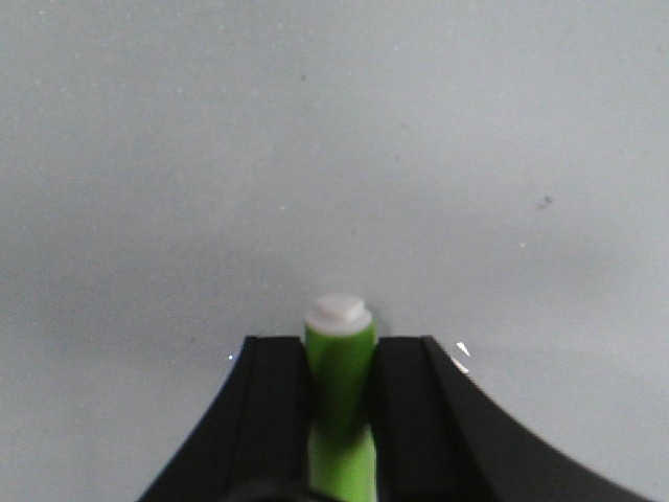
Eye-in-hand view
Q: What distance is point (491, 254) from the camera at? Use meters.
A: around 0.122 meters
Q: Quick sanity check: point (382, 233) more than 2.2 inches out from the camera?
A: yes
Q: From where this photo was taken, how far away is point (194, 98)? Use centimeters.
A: around 11.5 centimeters
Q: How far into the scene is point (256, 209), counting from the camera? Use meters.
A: around 0.120 meters
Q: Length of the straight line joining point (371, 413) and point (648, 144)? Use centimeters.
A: around 8.6 centimeters
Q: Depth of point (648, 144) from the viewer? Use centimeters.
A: around 11.7 centimeters
